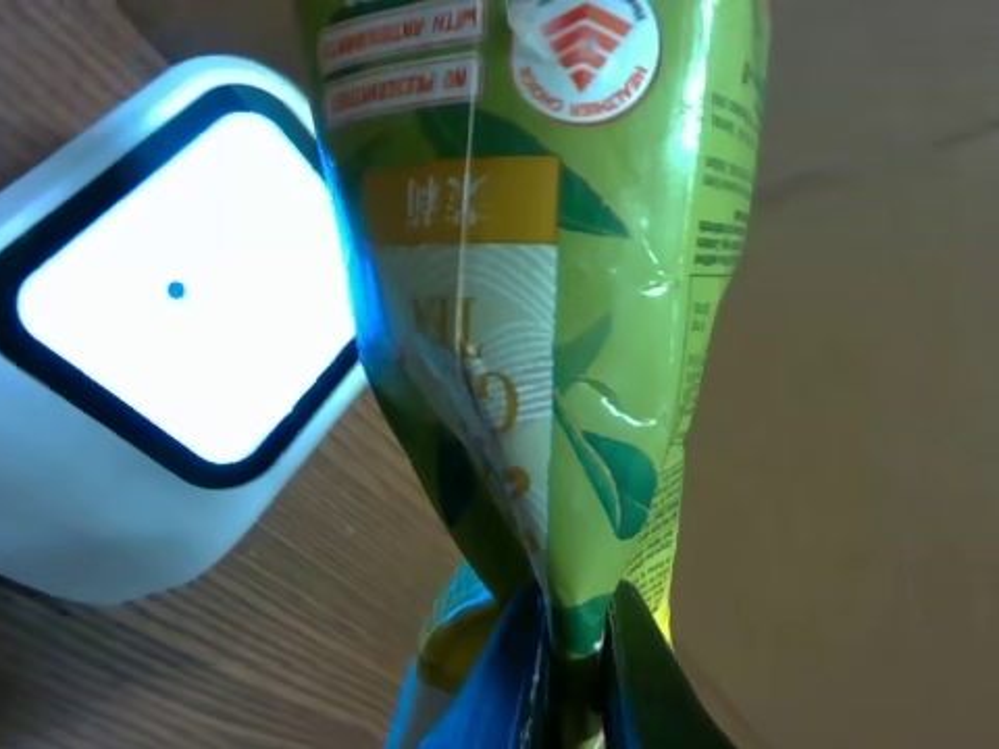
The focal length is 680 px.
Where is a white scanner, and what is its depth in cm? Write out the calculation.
Pixel: (146, 396)
Endpoints: (142, 88), (142, 598)
Apparent span = 598 - 88 = 510 px
Actual span ≈ 12.4 cm
Distance from the camera = focal length * actual span / apparent span = 680 * 12.4 / 510 = 16.5 cm
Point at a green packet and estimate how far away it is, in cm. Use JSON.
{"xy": [544, 313], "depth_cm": 7.7}
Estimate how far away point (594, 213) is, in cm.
7.6
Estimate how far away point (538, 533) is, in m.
0.080
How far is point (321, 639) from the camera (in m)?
0.251
